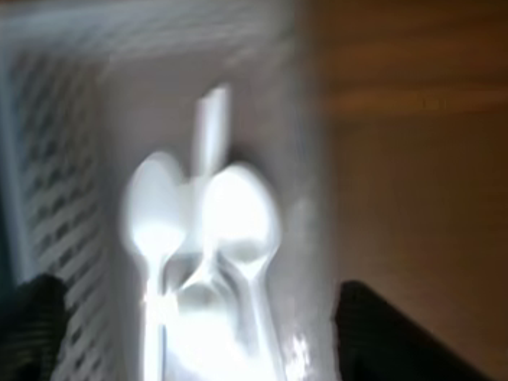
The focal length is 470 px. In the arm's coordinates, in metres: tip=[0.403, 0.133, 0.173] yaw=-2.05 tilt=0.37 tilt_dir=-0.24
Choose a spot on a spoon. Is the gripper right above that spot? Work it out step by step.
Spoon: at (155, 211)
Spot straight below the gripper: (227, 182)
Error right in the picture ≈ -0.042 m
Error up in the picture ≈ -0.017 m
Picture right, in the arm's axes = (cos(yaw), sin(yaw)) = (cos(-2.05), sin(-2.05)) = (-0.461, -0.887)
Picture up, in the arm's axes = (-sin(yaw), cos(yaw)) = (0.887, -0.461)
Move = error right × picture right + error up × picture up = -0.042 × (-0.461, -0.887) + (-0.017) × (0.887, -0.461) = (0.004, 0.045) m
Target = tip + move = (0.403, 0.133) + (0.004, 0.045) = (0.407, 0.178) m
Length of the move = √(0.004² + 0.045²) = 0.045 m
Lined up (within 0.02 m)? 0.045 ≥ 0.02, so no
